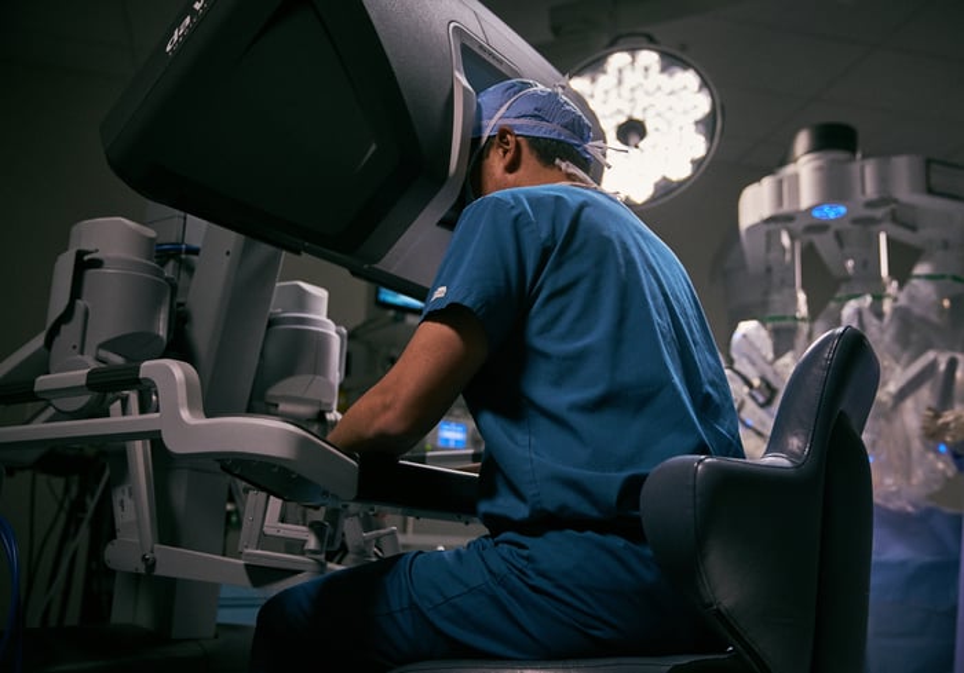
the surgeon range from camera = 7.6 feet
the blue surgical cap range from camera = 9.3 feet
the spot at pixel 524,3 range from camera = 20.7 feet
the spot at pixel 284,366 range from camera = 12.0 feet
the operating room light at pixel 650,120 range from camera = 15.8 feet
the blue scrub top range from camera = 7.7 feet
